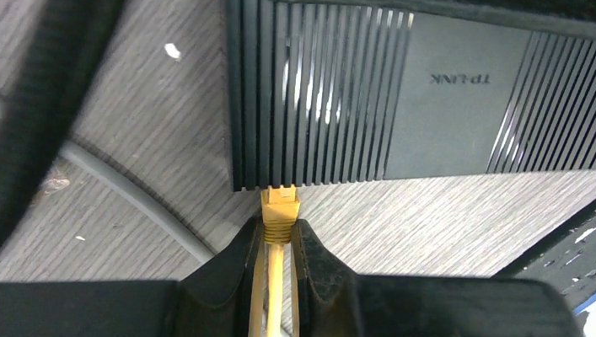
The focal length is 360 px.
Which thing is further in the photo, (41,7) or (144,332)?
(41,7)

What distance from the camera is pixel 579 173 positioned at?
0.178 metres

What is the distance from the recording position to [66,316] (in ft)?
0.102

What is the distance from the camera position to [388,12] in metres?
0.103

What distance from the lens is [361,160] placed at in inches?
4.86

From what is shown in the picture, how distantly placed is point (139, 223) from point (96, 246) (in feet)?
0.065

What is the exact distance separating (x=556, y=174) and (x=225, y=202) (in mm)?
153

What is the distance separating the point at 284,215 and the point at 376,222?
0.165 feet

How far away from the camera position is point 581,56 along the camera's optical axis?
121mm

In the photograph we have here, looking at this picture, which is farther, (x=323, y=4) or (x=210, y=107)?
(x=210, y=107)

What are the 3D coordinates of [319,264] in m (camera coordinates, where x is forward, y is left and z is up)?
(0.091, -0.005, -0.024)

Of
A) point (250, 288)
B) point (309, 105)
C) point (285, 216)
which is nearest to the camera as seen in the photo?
point (250, 288)

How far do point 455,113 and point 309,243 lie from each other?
6.3cm

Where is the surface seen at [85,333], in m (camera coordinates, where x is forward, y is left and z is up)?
(0.030, 0.019, -0.014)

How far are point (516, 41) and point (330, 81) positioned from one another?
59mm

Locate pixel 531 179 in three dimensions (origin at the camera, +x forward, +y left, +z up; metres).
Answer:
(0.173, -0.108, -0.005)

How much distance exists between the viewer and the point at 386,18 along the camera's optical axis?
104mm

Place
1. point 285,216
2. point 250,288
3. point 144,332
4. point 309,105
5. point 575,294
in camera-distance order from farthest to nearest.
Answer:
point 575,294
point 285,216
point 309,105
point 250,288
point 144,332

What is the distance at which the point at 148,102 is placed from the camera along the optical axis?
4.71 inches

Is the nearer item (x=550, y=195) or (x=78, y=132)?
(x=78, y=132)

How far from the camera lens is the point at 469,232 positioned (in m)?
0.179

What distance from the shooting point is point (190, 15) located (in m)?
0.112

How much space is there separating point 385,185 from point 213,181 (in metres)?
0.072
